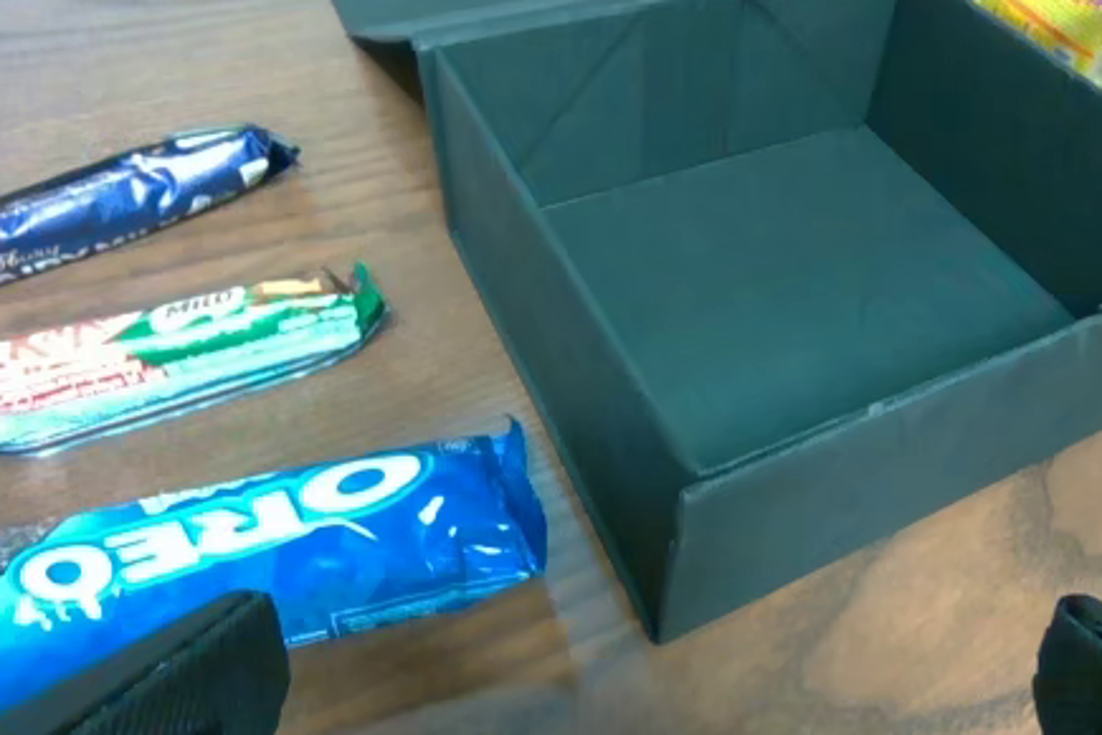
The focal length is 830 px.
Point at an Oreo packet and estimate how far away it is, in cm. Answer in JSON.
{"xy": [386, 536], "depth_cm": 19.8}
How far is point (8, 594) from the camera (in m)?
0.176
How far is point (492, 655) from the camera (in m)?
0.214
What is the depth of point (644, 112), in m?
0.316
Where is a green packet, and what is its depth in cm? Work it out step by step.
Location: (82, 381)
Edge pixels: (106, 317), (135, 427)
Size in pixels = √((135 − 106)² + (427 − 317)²) = 114 px
Physical size ≈ 3.5 cm
Depth = focal length × physical size / size in pixels = 830 × 3.5 / 114 = 25.5 cm
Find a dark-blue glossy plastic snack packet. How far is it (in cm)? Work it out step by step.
Location: (100, 206)
Edge pixels: (58, 178), (85, 255)
Size in pixels = √((85 − 58)² + (255 − 178)²) = 82 px
Physical size ≈ 2.7 cm
Depth = focal length × physical size / size in pixels = 830 × 2.7 / 82 = 27.3 cm
